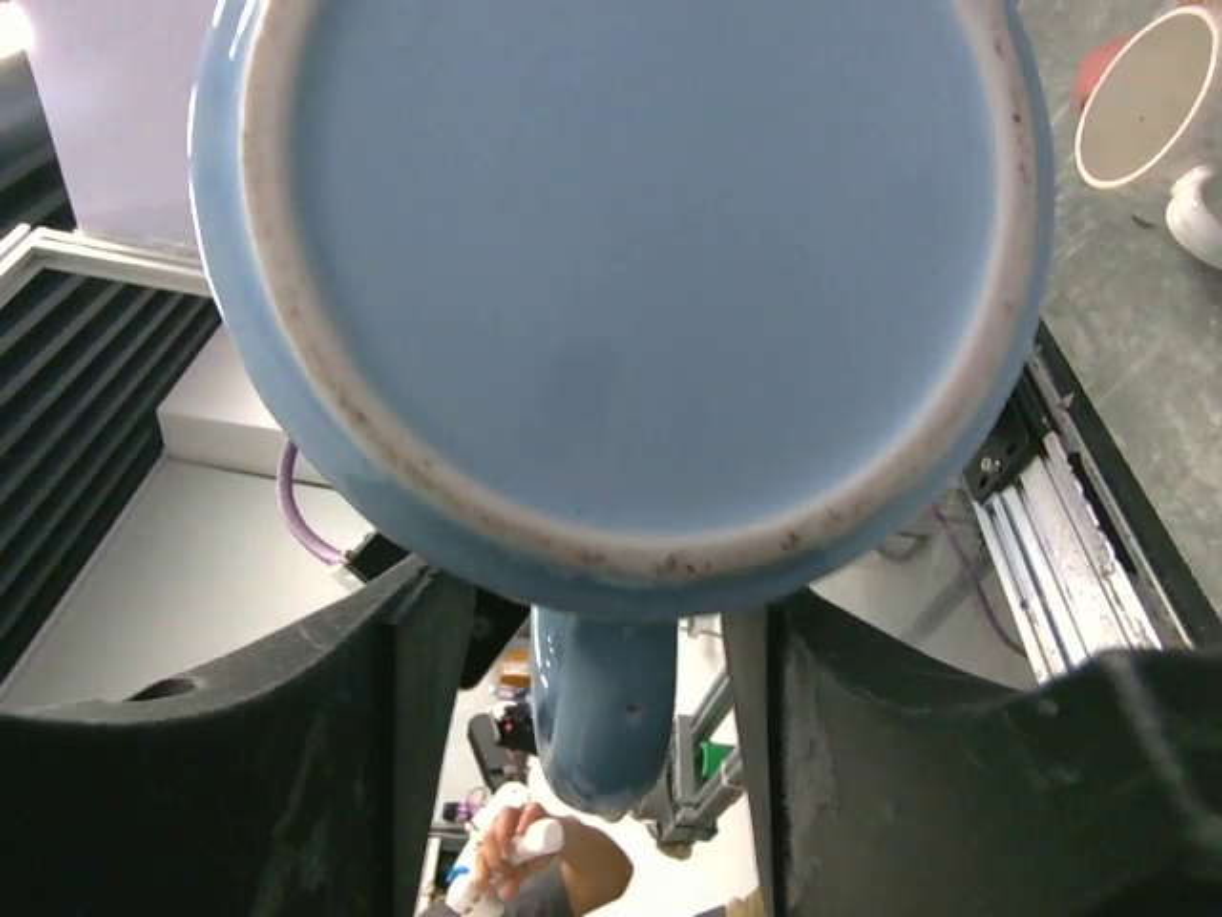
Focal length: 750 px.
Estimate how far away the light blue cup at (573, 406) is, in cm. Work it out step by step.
True span ≈ 8.5 cm
Edges: (268, 406), (999, 406)
Span in pixels = 999 - 268 = 731 px
Depth = focal length * true span / span in pixels = 750 * 8.5 / 731 = 8.7 cm
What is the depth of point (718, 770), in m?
0.985
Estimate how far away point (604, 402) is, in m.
0.084
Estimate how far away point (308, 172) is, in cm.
7.8
